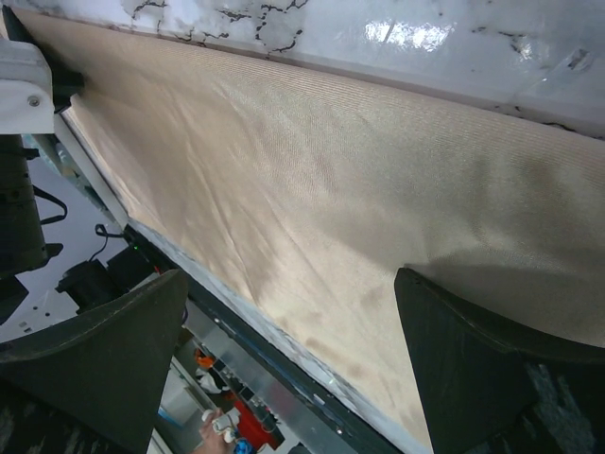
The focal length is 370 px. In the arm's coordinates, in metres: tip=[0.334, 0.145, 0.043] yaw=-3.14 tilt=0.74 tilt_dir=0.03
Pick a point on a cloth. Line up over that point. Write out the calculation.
Cloth: pixel (305, 183)
Where the gripper would land: (340, 231)
Error right in the image: about -0.020 m
Error up in the image: about 0.016 m
Image right, in the arm's axes = (cos(yaw), sin(yaw)) = (cos(-3.14), sin(-3.14)) = (-1.000, -0.002)
Image up, in the arm's axes = (-sin(yaw), cos(yaw)) = (0.002, -1.000)
Move = error right * image right + error up * image up = -0.020 * (-1.000, -0.002) + 0.016 * (0.002, -1.000) = (0.020, -0.016) m
Target = tip + move = (0.334, 0.145) + (0.020, -0.016) = (0.354, 0.129) m
Length of the move = sqrt(0.020^2 + (-0.016)^2) = 0.026 m
Lined up to begin with (within 0.02 m)? 0.026 >= 0.02, so no
